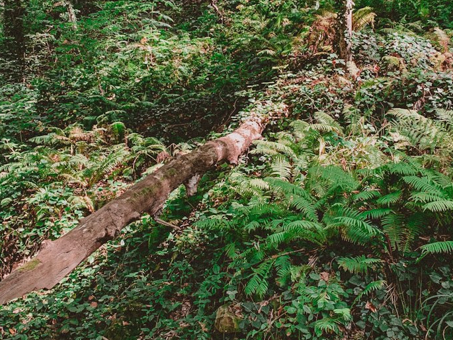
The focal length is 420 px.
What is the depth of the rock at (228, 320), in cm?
398.8
